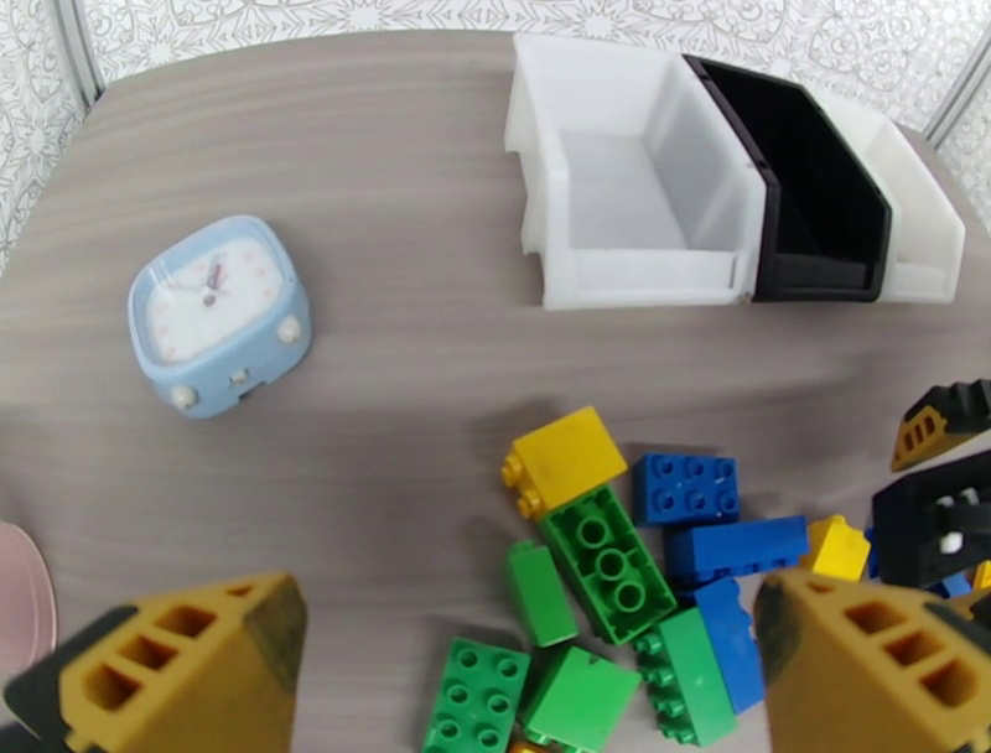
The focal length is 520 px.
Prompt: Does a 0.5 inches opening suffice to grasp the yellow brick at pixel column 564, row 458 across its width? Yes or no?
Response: No

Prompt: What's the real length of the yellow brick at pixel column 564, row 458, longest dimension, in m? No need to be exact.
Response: ~0.05 metres

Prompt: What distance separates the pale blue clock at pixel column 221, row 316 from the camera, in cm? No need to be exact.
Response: ~21 centimetres

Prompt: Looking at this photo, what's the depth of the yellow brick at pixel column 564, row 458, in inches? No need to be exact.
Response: ~8 inches

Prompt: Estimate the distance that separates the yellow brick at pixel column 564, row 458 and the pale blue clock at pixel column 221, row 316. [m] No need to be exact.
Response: ~0.17 metres

